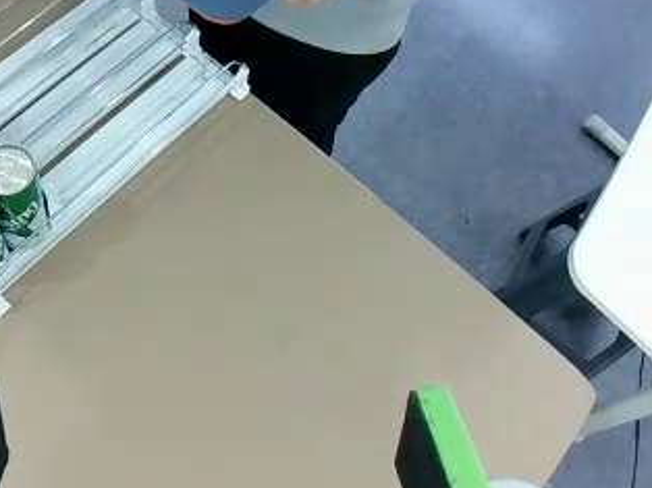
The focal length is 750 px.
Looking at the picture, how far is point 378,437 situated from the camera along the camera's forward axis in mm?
731

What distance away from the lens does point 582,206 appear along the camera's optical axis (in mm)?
1732

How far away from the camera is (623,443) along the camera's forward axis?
1769mm

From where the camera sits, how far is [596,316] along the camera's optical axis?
5.999ft

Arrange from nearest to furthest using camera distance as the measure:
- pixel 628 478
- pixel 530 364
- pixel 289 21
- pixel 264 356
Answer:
pixel 264 356 < pixel 530 364 < pixel 289 21 < pixel 628 478

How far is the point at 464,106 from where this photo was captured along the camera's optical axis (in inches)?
79.53

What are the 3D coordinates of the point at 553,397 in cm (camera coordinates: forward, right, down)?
(79.3, 25.4, 16.9)

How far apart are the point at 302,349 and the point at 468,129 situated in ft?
4.531

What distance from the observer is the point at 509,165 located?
1987mm

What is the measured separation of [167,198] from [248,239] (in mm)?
96

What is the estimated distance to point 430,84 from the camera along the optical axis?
2.025 meters

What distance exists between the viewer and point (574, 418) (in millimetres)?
790

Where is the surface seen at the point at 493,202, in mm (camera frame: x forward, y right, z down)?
(1935, 441, -104)

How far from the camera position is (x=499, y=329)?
0.807 metres

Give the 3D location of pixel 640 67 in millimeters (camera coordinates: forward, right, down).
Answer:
(2248, 1040, -545)

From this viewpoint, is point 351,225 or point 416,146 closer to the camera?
point 351,225

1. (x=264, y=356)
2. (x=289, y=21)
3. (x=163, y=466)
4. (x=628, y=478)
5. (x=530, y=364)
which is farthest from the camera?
(x=628, y=478)

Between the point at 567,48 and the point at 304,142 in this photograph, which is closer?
the point at 304,142

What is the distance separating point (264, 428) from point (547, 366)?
322 mm

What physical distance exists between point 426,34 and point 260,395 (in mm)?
1595

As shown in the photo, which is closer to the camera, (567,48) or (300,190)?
(300,190)

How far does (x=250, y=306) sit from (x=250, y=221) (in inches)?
3.67

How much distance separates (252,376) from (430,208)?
1.230 meters
